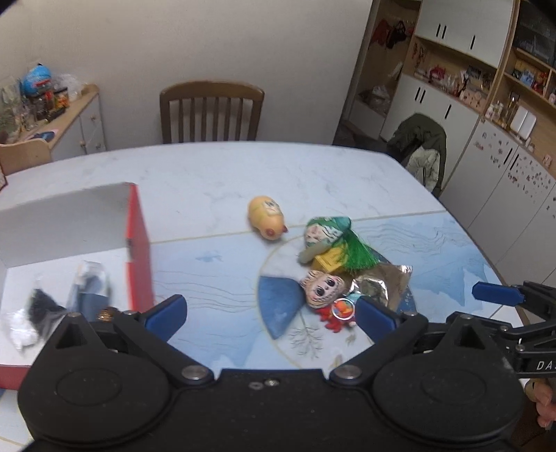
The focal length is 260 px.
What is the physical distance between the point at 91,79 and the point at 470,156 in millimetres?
2508

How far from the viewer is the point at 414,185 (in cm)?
62.6

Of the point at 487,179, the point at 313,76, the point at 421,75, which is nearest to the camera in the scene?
the point at 313,76

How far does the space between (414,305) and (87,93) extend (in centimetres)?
129.6

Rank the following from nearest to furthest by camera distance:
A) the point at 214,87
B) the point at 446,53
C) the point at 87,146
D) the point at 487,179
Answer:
the point at 87,146, the point at 214,87, the point at 487,179, the point at 446,53

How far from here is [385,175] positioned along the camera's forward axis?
2.039 ft

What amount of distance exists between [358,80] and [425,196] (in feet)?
9.139

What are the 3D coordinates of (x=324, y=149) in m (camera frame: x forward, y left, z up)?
(0.651, -0.135, 0.233)

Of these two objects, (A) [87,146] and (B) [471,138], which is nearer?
(A) [87,146]

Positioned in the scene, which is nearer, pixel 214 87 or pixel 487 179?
pixel 214 87

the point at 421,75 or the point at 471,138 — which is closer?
the point at 471,138

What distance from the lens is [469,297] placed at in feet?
1.238

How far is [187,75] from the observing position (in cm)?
93.8

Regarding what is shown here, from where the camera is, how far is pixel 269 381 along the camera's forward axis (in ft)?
0.186

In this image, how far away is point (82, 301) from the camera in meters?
0.207

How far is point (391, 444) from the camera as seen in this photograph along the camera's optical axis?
0.110 feet

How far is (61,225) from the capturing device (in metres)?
0.261

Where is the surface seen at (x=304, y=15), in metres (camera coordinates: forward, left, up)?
(0.860, -0.143, 1.019)

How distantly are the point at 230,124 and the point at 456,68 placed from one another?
232.7 centimetres

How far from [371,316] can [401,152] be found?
1770mm

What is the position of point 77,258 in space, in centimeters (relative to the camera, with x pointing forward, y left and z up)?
(29.8, 28.4, -3.1)

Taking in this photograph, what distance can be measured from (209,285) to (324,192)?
0.306 meters

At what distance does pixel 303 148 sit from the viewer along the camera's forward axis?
63.5cm
